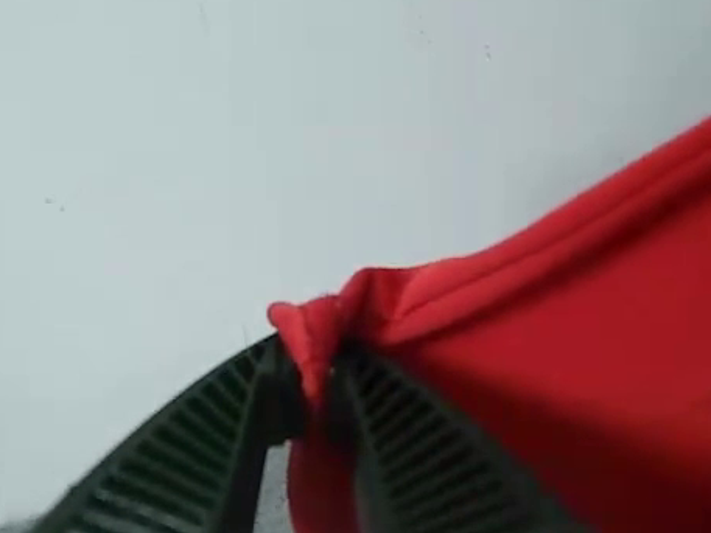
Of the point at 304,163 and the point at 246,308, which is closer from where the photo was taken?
the point at 304,163

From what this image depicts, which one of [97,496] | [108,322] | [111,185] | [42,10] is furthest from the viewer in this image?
[108,322]

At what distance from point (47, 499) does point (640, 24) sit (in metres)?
0.442

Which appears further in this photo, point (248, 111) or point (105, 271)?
point (105, 271)

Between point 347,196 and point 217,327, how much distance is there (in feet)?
0.352

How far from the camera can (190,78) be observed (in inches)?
12.43

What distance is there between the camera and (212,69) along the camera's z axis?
1.029ft

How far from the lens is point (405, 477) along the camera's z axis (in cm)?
9.5

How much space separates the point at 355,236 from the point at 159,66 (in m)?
0.128

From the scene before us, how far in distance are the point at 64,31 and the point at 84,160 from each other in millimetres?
61

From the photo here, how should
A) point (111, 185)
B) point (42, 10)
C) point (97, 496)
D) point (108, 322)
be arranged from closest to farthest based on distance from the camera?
point (97, 496)
point (42, 10)
point (111, 185)
point (108, 322)

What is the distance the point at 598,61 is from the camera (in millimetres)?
323

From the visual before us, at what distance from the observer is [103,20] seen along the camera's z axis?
302 mm

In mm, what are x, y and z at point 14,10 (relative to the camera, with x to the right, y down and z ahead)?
(-148, -111, 299)

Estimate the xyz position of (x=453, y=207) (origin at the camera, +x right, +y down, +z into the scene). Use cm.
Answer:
(5.1, -3.1, 36.2)

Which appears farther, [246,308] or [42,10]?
[246,308]

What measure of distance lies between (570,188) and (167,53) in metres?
0.209

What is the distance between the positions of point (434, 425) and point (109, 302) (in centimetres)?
31.0

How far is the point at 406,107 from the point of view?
33.0cm

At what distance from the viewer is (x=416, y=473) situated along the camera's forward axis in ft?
0.313

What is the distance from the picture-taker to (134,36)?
305 millimetres

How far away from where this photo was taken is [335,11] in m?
0.304

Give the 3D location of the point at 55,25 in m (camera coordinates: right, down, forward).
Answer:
(-0.132, -0.106, 0.303)
